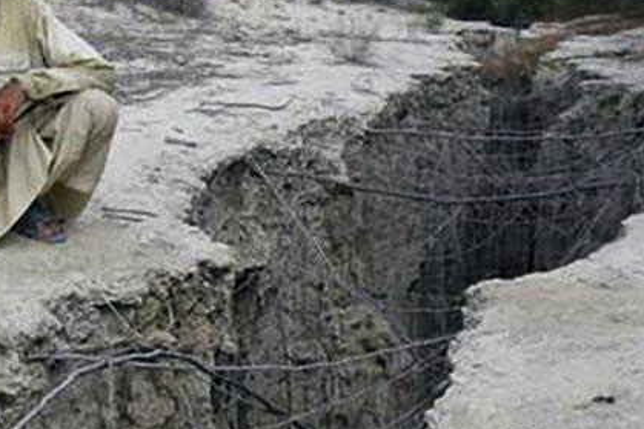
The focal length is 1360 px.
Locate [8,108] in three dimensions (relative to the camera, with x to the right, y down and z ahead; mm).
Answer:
(-993, -336, 4243)

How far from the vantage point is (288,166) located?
21.8 feet

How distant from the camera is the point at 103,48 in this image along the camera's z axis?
38.6 ft

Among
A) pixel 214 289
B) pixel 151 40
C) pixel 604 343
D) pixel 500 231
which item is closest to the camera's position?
pixel 604 343

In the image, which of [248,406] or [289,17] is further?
[289,17]

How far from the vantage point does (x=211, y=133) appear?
21.7 feet

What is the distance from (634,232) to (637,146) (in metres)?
2.62

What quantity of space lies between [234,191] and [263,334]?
2.43 ft

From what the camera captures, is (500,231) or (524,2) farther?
(524,2)

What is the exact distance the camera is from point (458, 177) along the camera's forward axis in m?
7.60

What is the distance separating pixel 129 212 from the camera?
16.4 ft

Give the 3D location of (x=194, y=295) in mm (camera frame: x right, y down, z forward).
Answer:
(-425, 271, 4500)

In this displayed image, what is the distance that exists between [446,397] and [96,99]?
5.52 ft

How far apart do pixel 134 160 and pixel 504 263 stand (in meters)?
3.50

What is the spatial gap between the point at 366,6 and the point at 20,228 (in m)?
18.5

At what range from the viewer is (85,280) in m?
4.15

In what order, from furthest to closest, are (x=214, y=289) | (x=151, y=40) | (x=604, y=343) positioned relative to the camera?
1. (x=151, y=40)
2. (x=214, y=289)
3. (x=604, y=343)

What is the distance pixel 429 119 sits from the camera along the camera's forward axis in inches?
371

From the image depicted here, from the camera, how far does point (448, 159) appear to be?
8844mm

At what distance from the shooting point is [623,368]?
351cm

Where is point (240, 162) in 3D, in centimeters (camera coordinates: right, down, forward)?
(-37, -24, 622)

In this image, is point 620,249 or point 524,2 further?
point 524,2

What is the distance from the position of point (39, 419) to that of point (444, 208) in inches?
192
